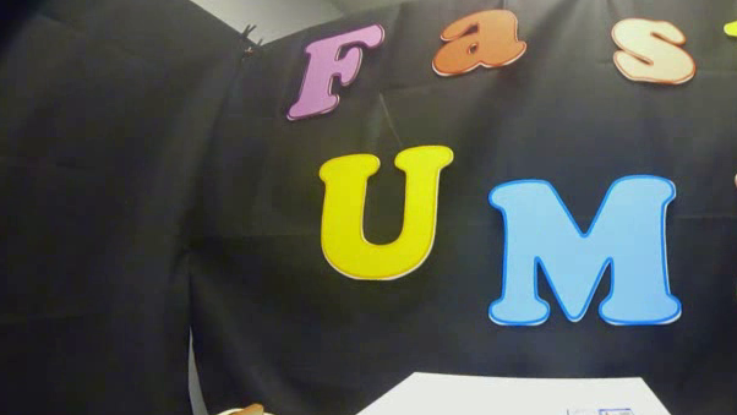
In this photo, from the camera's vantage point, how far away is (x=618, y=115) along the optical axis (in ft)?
2.14

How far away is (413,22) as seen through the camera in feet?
3.35

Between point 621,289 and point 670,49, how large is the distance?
0.64 m

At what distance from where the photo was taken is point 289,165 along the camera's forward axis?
3.304 ft

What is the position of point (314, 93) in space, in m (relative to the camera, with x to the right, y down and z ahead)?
(-0.172, -0.355, 1.071)

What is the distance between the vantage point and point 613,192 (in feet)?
1.99

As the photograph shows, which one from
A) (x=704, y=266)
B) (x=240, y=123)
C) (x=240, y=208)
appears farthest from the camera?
(x=240, y=123)

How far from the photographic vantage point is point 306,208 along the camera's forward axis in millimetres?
932

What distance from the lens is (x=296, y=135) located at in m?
1.04

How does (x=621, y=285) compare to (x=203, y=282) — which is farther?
(x=203, y=282)

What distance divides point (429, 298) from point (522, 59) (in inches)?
24.63

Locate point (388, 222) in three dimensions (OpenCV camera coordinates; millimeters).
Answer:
(41, 34, 819)

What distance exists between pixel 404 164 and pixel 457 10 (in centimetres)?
55.0

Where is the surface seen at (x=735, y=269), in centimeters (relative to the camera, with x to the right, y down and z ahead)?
(61.1, 9.8, 46.3)

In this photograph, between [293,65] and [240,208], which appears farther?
[293,65]

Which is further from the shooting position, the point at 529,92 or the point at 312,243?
the point at 312,243

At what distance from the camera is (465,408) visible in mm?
443

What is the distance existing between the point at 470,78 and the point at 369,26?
44.7cm

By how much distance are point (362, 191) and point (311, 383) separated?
499 mm

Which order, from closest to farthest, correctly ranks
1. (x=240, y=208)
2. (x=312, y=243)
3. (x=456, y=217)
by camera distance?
(x=456, y=217)
(x=312, y=243)
(x=240, y=208)

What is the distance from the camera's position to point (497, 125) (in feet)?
2.54

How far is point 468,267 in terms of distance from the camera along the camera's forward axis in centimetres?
71.1

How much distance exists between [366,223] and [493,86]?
0.43m
